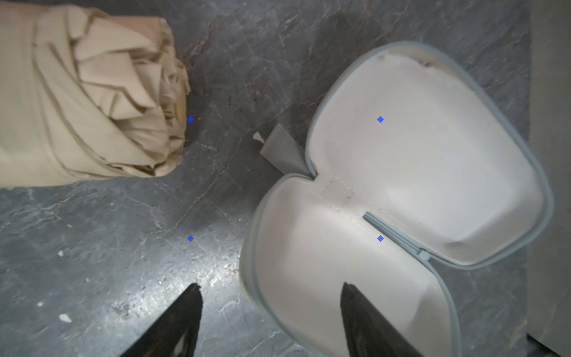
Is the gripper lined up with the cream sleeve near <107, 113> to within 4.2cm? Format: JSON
{"estimate": false}

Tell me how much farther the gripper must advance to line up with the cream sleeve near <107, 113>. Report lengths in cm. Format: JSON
{"estimate_cm": 0.9}

